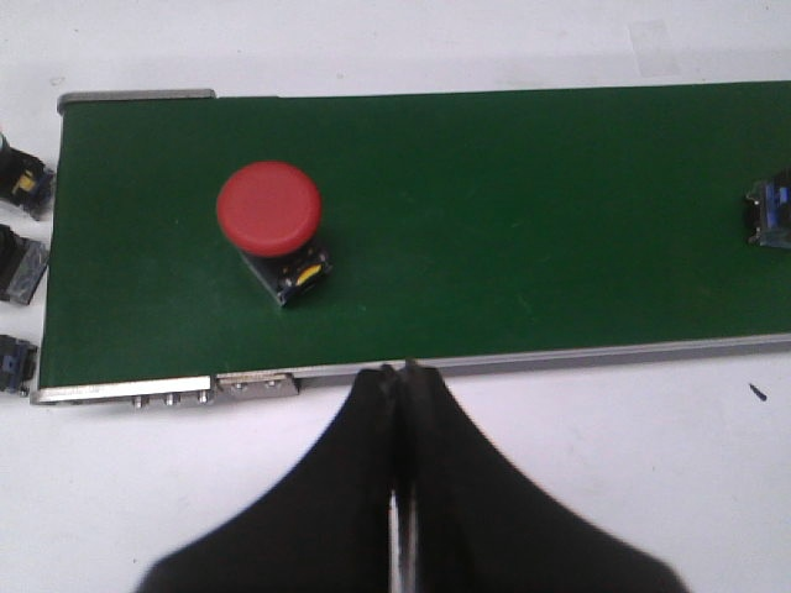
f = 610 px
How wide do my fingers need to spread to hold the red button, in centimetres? 3.8 cm.
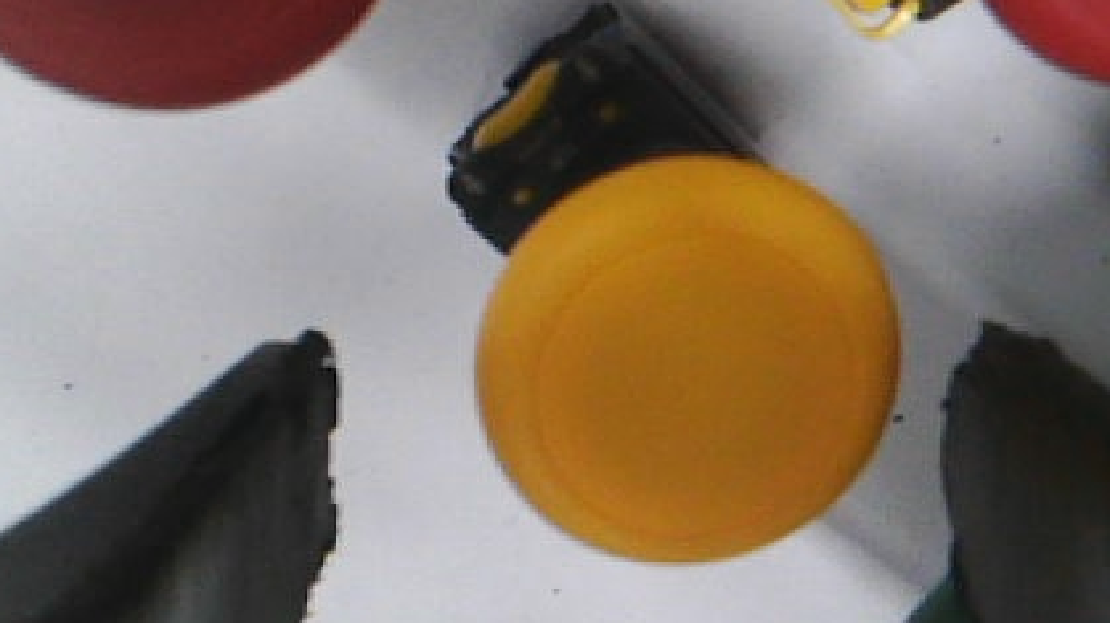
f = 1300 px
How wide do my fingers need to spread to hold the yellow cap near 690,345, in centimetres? 3.8 cm.
